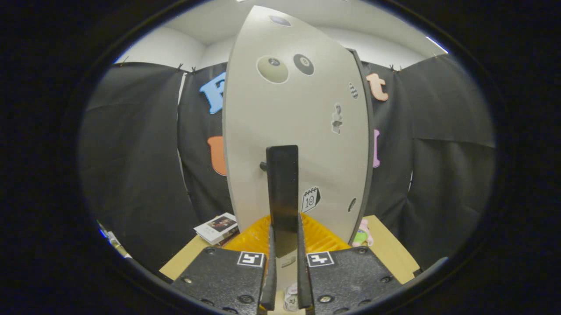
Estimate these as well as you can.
<question>Which one is closer to the lens, the orange ribbed tray at (258, 238) or the pink-and-green soft toy at (363, 234), in this image? Answer in JSON.</question>
<answer>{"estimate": "orange ribbed tray"}</answer>
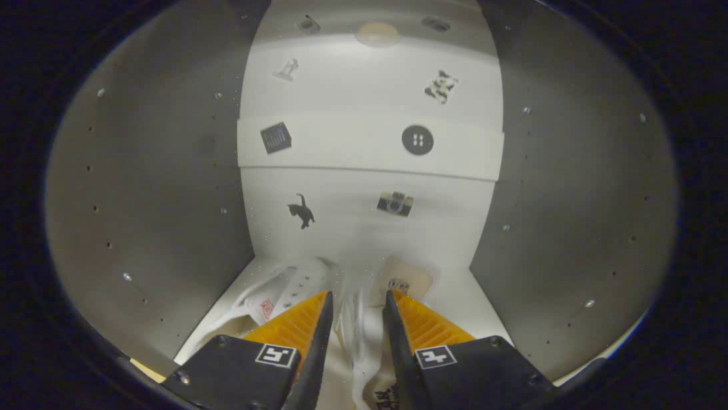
<question>Which one is closer to the lens, the surface at (260, 133) or the surface at (533, 143), in this image? Answer in JSON.</question>
<answer>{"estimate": "surface at (533, 143)"}</answer>
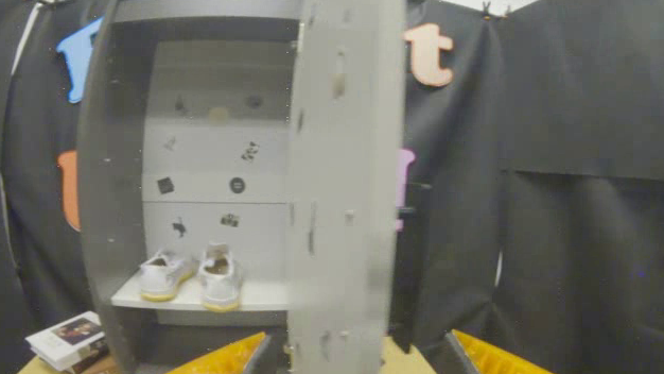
<question>Which one is closer to the lens, the shoe cabinet at (105, 170) or the surface at (414, 95), in this image? Answer in JSON.</question>
<answer>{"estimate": "shoe cabinet at (105, 170)"}</answer>
